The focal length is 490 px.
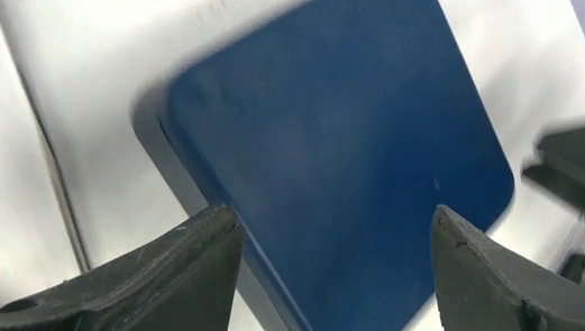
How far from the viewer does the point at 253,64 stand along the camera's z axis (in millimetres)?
228

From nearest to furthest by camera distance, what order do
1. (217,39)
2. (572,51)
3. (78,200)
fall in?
1. (78,200)
2. (217,39)
3. (572,51)

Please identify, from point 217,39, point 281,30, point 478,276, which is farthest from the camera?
point 217,39

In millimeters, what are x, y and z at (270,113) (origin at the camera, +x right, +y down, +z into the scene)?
(-10, -24, 232)

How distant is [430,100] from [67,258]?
213mm

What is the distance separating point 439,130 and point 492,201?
2.56 inches

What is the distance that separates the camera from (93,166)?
26.0 cm

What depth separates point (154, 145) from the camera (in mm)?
258

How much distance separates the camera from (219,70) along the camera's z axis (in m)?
0.220

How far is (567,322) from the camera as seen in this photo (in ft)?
0.183

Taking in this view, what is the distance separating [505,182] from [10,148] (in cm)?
28.6

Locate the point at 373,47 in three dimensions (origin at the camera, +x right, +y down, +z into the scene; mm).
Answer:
(45, -65, 263)

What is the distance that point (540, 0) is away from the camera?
43.8cm

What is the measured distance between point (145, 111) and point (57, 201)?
0.200 ft

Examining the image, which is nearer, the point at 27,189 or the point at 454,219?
the point at 454,219

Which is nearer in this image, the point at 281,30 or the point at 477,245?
the point at 477,245

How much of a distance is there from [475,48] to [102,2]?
286 millimetres

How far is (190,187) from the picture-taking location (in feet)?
0.827

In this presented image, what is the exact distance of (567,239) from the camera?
466mm

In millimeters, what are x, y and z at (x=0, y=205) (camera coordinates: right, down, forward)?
(-135, 19, 241)

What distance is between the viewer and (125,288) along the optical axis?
8.6cm

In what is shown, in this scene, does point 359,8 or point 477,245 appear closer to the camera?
point 477,245

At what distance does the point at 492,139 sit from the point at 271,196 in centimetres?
16.6
